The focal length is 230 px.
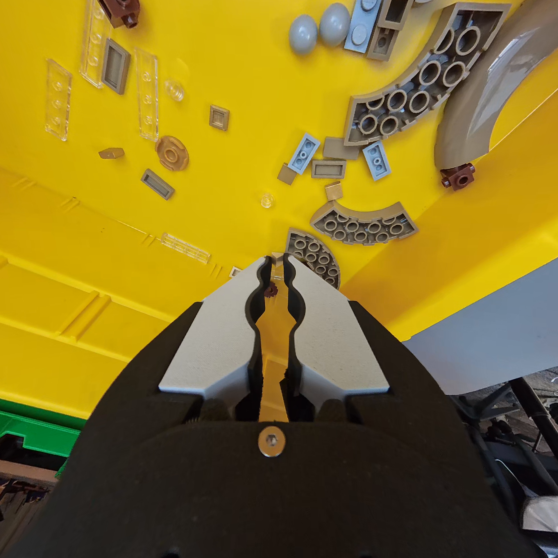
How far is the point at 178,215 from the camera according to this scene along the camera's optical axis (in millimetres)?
142

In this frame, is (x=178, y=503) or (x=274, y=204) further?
(x=274, y=204)

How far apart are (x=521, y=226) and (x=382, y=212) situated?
2.11 inches

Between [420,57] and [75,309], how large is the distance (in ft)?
0.58

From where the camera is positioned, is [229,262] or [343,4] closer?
[343,4]

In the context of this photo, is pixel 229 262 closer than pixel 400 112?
No

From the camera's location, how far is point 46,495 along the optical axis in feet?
13.40

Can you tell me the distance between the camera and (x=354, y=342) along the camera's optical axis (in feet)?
0.26

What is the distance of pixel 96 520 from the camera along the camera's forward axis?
0.04 m

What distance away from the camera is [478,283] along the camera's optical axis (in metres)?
0.09

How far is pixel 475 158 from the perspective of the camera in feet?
0.34

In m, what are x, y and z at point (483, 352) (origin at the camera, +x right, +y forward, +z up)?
(0.175, 0.200, -0.063)

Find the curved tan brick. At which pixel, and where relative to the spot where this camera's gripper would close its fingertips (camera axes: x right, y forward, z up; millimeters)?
[495, 90], offset (77, -70, 52)

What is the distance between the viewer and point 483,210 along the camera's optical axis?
0.316 ft

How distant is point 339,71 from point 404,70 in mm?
24

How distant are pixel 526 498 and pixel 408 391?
164.8 cm

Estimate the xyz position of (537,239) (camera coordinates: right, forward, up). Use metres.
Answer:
(0.086, 0.078, 0.013)

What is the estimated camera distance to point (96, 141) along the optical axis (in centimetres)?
11.8
